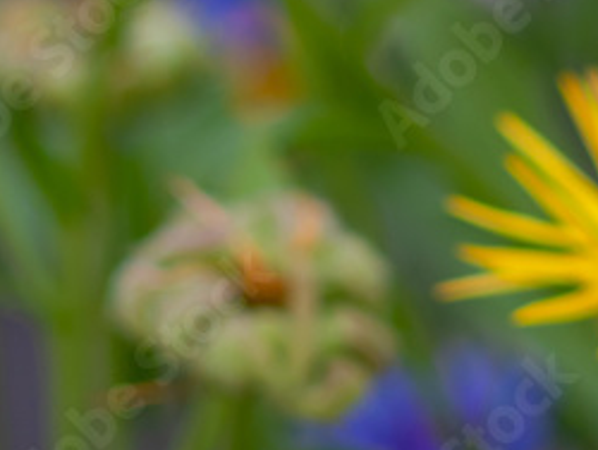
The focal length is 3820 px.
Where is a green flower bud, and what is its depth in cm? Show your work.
Position in the image: (261, 300)
Edge pixels: (127, 259), (393, 343)
Apparent size = sqrt((393 - 127)^2 + (343 - 259)^2) = 279 px
Actual size: about 3.1 cm
Depth = focal length * actual size / apparent size = 3820 * 3.1 / 279 = 42.4 cm
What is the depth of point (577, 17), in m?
0.571
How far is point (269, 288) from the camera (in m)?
0.420
